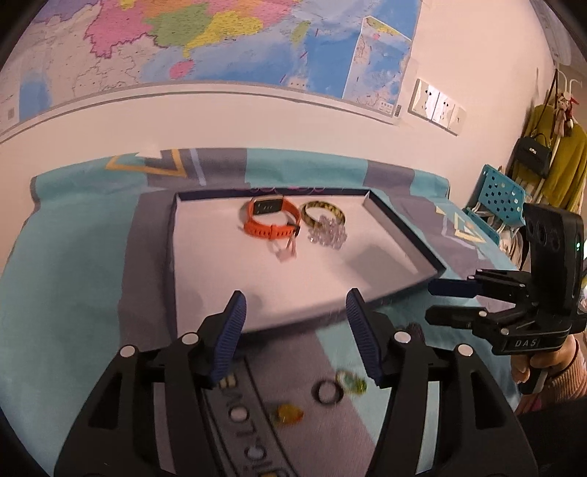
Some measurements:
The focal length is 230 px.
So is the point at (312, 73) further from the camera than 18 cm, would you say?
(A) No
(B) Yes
B
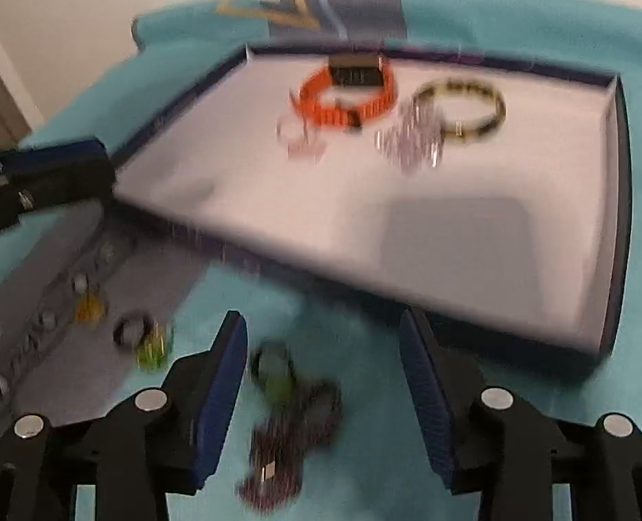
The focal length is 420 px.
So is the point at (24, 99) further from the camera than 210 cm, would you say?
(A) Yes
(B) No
B
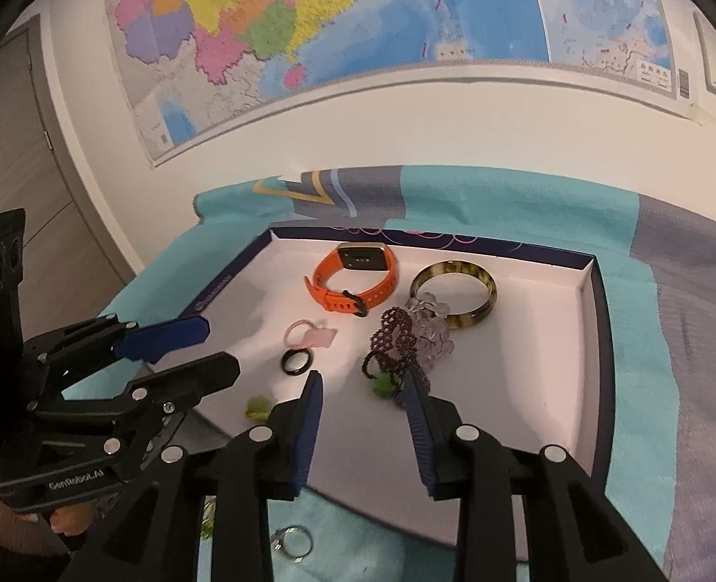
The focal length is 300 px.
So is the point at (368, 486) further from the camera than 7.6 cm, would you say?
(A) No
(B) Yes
B
